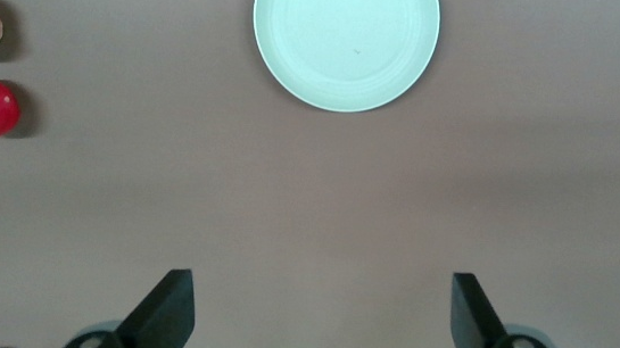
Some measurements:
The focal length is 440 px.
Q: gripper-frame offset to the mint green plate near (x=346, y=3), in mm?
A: Right: 3 millimetres, then up: 162 millimetres, then forward: 409 millimetres.
